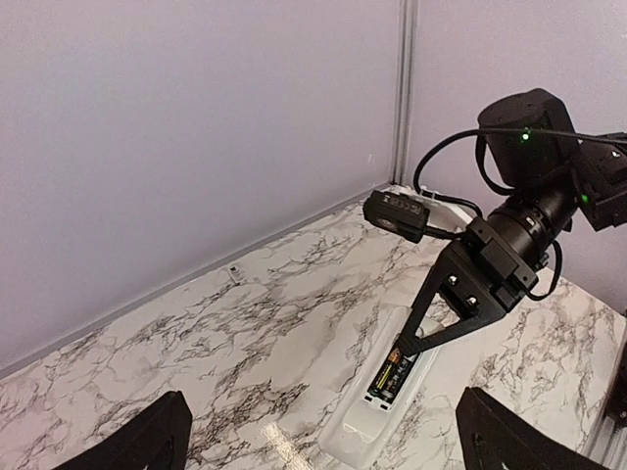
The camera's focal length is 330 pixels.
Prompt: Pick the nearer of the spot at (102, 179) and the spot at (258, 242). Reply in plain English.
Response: The spot at (102, 179) sits closer.

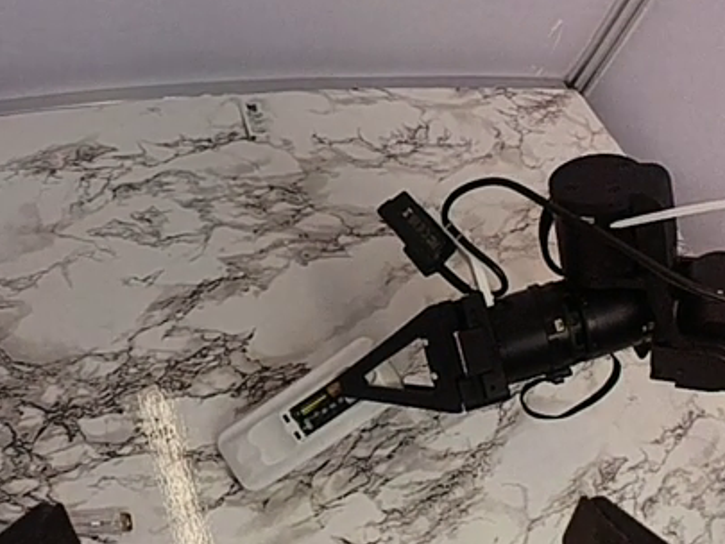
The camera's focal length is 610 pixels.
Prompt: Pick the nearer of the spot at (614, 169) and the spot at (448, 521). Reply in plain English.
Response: The spot at (614, 169) sits closer.

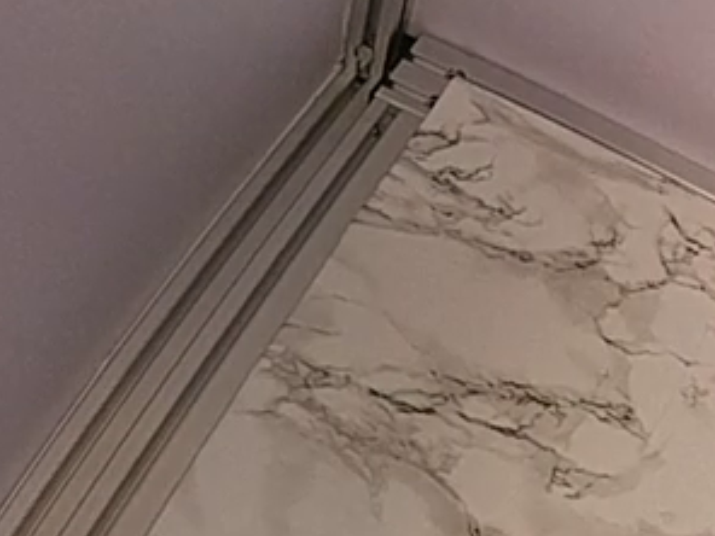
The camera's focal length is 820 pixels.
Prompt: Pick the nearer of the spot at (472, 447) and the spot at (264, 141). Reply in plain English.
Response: The spot at (472, 447) sits closer.

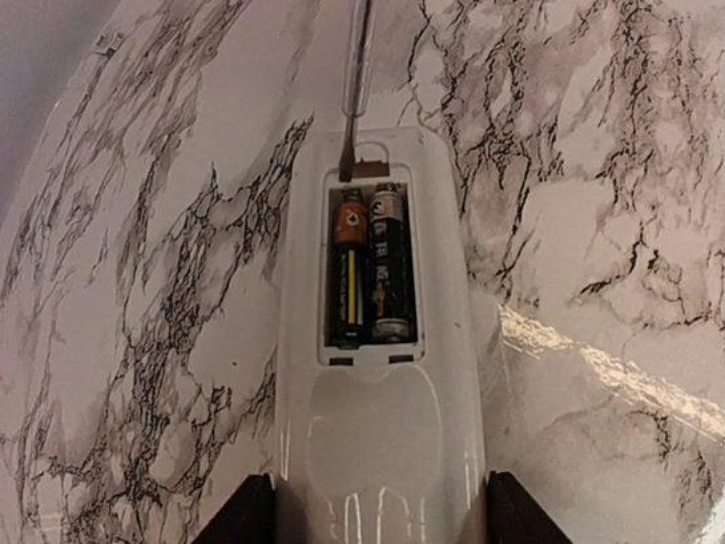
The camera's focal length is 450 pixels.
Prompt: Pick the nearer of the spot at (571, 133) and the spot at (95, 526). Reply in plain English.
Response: The spot at (571, 133) sits closer.

